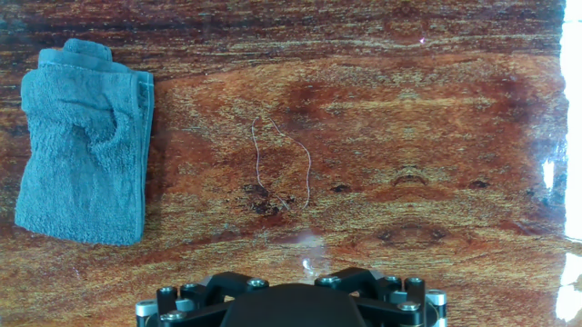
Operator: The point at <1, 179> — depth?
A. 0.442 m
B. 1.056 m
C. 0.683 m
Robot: A
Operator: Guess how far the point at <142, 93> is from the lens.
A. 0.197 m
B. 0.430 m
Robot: B
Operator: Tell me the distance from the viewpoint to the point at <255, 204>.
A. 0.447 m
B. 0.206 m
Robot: A
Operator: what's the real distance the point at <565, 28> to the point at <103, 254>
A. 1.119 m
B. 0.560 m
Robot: B
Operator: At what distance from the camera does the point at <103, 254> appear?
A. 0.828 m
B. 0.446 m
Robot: B
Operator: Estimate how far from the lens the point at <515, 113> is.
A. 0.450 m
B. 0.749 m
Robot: A
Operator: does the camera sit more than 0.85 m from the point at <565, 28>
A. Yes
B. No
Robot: B
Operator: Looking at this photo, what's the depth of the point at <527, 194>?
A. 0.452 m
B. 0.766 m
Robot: A
